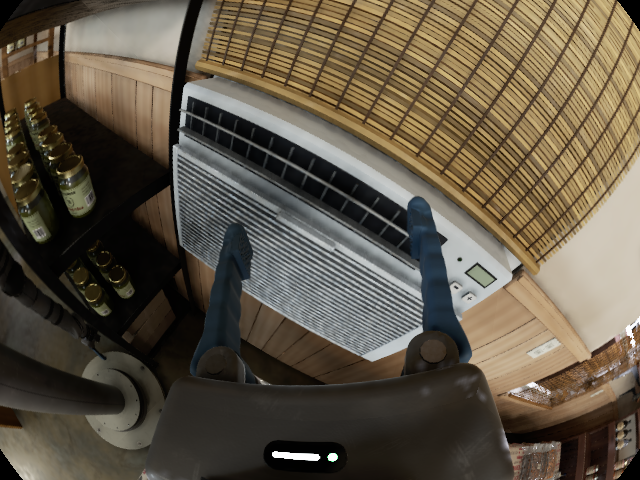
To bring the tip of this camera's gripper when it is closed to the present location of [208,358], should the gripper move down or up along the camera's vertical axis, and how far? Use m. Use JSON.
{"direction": "down", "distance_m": 0.056}

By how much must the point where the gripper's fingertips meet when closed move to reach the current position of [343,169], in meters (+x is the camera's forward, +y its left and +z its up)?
(0.114, -0.026, 0.082)

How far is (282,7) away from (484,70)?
301 millimetres

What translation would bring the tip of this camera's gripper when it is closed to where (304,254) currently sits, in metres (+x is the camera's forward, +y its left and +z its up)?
(0.215, 0.031, -0.035)

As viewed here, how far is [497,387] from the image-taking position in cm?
65.4

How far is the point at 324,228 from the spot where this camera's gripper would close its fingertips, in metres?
0.188

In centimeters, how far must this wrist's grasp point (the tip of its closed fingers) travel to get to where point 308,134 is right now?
16.8

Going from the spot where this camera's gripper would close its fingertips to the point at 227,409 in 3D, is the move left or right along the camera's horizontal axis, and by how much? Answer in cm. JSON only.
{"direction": "left", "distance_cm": 3.0}

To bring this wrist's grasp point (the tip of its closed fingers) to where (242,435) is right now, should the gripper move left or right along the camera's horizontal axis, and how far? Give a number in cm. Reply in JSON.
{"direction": "left", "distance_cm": 2.4}

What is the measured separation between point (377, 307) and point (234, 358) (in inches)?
14.70

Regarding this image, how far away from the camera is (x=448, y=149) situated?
0.301 metres

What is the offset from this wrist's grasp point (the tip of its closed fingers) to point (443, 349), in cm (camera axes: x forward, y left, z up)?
(-11.6, -3.5, -4.6)

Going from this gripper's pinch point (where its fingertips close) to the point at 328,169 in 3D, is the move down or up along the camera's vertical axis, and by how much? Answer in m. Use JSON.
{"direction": "up", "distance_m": 0.083}

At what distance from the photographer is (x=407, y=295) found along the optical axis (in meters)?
0.362

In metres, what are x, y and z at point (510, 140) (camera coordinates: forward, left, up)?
(0.245, -0.293, 0.153)

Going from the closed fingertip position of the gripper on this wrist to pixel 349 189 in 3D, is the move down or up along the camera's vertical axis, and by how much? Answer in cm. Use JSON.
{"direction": "up", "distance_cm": 5.7}

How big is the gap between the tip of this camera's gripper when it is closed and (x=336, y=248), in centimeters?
18.1

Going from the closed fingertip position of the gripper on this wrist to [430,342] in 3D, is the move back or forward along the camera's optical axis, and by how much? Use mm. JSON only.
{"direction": "back", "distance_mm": 112}

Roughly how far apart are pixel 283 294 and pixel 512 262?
50.2 centimetres

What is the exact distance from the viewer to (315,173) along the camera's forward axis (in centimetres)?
30.7
